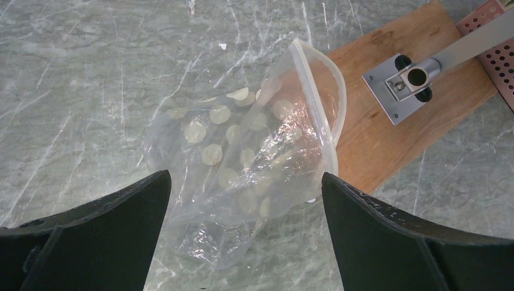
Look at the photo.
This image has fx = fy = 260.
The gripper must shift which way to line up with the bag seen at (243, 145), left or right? left
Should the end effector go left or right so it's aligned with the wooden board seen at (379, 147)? right
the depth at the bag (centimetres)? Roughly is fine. 37 cm
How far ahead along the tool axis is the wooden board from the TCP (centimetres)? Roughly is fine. 18 cm
